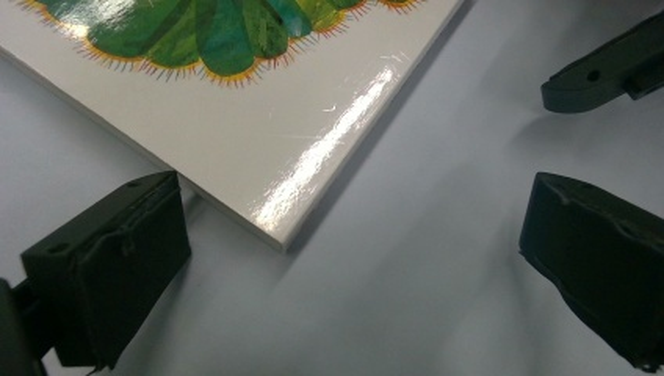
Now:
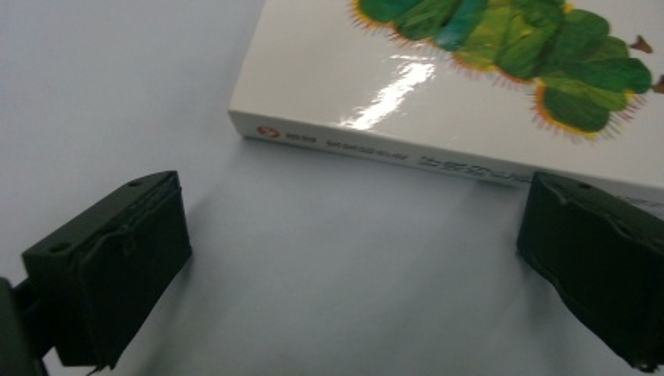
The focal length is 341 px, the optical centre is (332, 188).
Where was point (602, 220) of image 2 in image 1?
on the gripper
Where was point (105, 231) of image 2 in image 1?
on the gripper
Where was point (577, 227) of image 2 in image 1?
on the gripper
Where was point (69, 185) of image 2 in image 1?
out of view
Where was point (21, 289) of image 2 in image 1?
on the gripper
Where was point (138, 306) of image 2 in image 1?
on the gripper
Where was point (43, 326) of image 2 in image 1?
on the gripper
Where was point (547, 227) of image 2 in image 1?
on the gripper
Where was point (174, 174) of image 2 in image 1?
on the gripper
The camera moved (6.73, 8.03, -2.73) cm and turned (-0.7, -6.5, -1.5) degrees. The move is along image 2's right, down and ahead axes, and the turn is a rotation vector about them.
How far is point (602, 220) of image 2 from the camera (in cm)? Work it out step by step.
Same point in image 1: it moves with the camera, so can't triangulate
Depth by eye ≈ 6.4 cm
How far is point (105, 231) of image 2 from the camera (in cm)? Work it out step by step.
Same point in image 1: it moves with the camera, so can't triangulate
Depth by eye ≈ 6.0 cm
